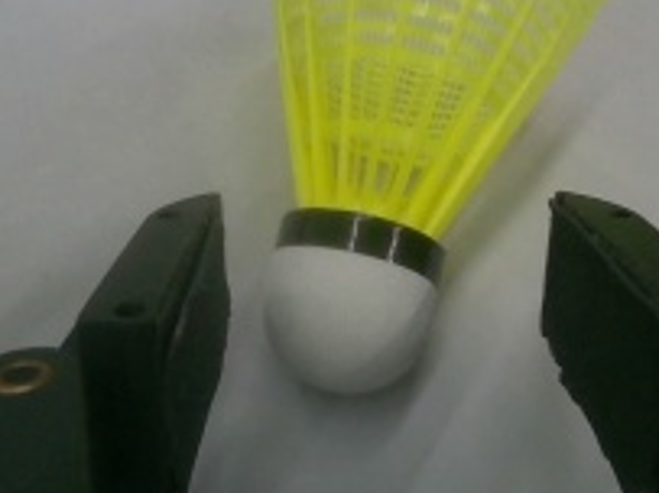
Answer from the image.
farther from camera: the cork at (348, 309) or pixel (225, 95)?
I think pixel (225, 95).

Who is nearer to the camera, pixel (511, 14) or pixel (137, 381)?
Pixel (137, 381).

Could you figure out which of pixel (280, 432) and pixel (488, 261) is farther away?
I think pixel (488, 261).

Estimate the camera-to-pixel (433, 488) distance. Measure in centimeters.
11.3 centimetres.

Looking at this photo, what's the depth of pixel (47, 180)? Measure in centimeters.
About 13.2 centimetres from the camera.

